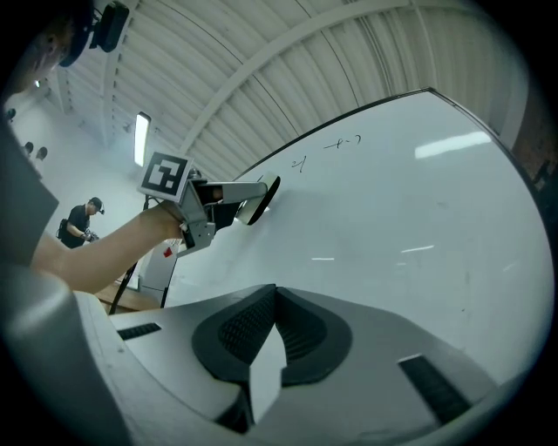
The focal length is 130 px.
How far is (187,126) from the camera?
1.076m

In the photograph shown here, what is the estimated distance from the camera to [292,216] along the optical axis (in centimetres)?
19.0

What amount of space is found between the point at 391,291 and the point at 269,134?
1.579 meters

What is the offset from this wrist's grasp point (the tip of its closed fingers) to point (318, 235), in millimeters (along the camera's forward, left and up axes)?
(44, -53, 37)

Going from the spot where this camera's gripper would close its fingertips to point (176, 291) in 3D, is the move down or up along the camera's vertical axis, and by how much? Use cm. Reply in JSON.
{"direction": "down", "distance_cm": 20.4}

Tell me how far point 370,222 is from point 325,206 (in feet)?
0.190

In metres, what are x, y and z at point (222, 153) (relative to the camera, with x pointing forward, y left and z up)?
(1.547, 0.754, 0.910)

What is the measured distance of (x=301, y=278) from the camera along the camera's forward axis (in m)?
0.140

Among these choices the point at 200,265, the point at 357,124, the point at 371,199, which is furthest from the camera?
the point at 200,265

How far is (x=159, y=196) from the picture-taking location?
0.131m

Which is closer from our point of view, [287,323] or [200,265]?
[287,323]

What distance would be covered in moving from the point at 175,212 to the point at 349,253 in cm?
22.8

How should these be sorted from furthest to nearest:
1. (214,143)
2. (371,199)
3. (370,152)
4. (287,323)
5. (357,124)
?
(214,143)
(357,124)
(370,152)
(371,199)
(287,323)

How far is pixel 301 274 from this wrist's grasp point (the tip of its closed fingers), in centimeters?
4.8

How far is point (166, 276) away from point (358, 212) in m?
2.316

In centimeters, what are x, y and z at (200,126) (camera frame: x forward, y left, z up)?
(102.8, 79.9, 96.1)

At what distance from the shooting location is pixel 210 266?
281 mm

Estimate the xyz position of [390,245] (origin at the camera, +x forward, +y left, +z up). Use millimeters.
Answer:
(98, -100, -21)

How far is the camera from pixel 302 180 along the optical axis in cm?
21.0

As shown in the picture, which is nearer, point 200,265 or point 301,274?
point 301,274

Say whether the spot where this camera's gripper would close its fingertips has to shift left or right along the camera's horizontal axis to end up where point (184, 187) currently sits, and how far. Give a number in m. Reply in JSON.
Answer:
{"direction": "left", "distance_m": 0.119}

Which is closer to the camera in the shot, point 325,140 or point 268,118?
point 325,140

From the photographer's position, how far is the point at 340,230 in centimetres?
13.6

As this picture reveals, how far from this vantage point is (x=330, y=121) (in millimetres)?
232

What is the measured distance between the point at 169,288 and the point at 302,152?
73.1cm

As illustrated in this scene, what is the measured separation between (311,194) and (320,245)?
7.7 centimetres

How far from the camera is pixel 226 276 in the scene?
22.8 centimetres
